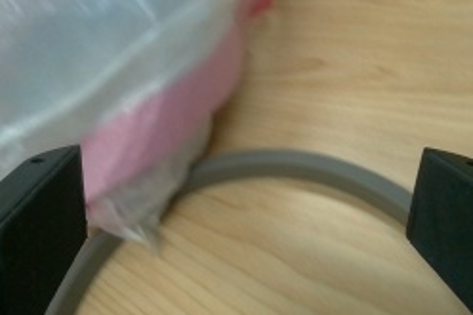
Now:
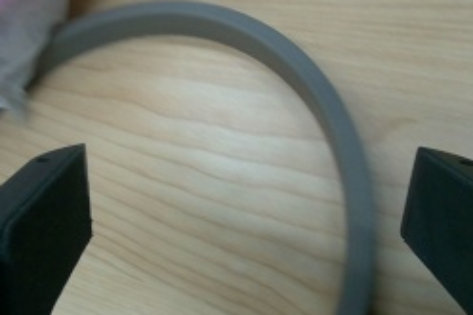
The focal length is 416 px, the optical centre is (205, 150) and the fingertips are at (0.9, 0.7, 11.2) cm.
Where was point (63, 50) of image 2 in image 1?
[198, 181]
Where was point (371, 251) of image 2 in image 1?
out of view
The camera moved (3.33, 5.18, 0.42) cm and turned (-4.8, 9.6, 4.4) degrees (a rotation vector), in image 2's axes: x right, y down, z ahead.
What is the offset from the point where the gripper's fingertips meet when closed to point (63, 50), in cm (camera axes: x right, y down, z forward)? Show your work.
Same point in image 1: (198, 181)
Lens distortion: small
Without the rotation = (198, 181) rotated by (4.8, -9.6, -4.4) degrees = (129, 149)
Shift in y = 149 - 50 = 99 px
Pixels from centre = 149 - 150 = -1 px
Depth = (focal length * move down - pixels from centre * move ahead) / shift = (416 * 5.18 - (-1) * 0.42) / 99 = (2154.88 - (-0.42)) / 99 = 2155.3 / 99 = 21.8 cm
Right of the camera = (x - centre x) * depth / focal length = (63 - 205) * 21.8 / 416 = -7.4 cm
Down from the camera = (y - centre y) * depth / focal length = (50 - 150) * 21.8 / 416 = -5.2 cm
From the fingertips = (right, down, depth) - fingertips = (-7.4, -5.2, 21.8) - (0.9, 0.7, 11.2) = (-8.3, -5.9, 10.6) cm
Is that point where the fingertips would close? no
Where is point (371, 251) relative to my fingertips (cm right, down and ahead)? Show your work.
Same point in image 1: out of view, so can't triangulate
Depth by eye: about 12.8 cm
Right of the camera = (x - centre x) * depth / focal length = (371 - 205) * 12.8 / 416 = 5.1 cm
Down from the camera = (y - centre y) * depth / focal length = (251 - 150) * 12.8 / 416 = 3.1 cm
From the fingertips = (right, down, depth) - fingertips = (5.1, 3.1, 12.8) - (0.9, 0.7, 11.2) = (4.2, 2.4, 1.6) cm
Is that point where the fingertips would close? no
